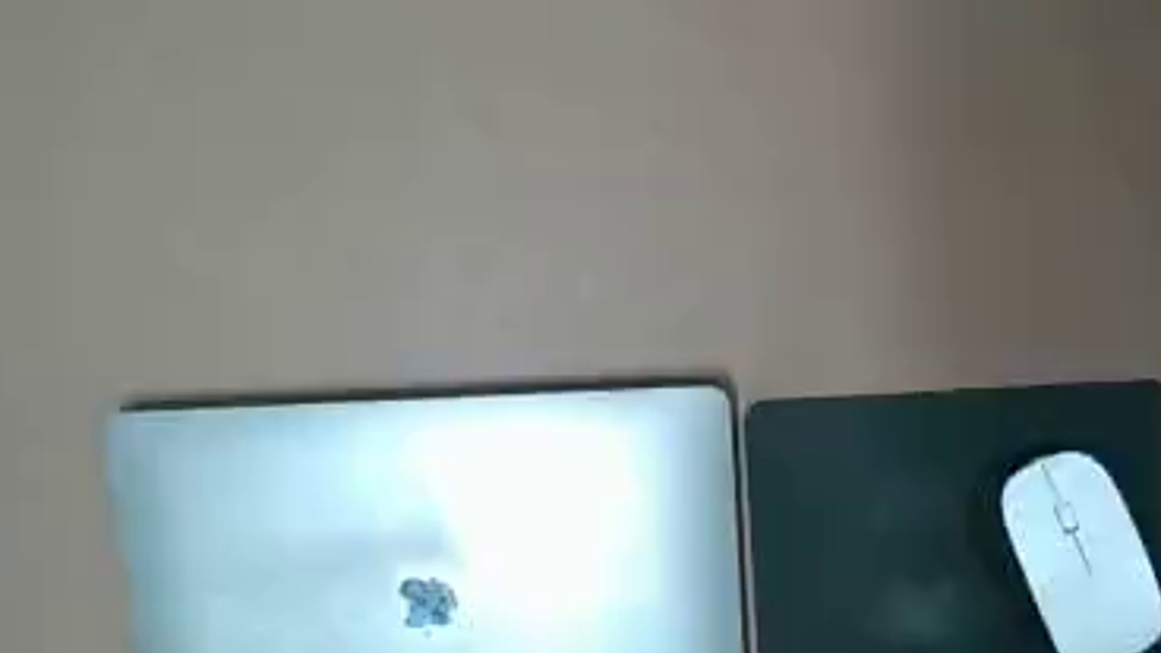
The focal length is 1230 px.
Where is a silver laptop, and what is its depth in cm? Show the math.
Location: (493, 575)
Edges: (133, 611), (738, 585)
Apparent span = sqrt((738 - 133)^2 + (611 - 585)^2) = 606 px
Actual span ≈ 30.3 cm
Depth = focal length * actual span / apparent span = 1230 * 30.3 / 606 = 61.5 cm
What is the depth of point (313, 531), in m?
0.60
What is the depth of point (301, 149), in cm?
57.6
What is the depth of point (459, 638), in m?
0.61
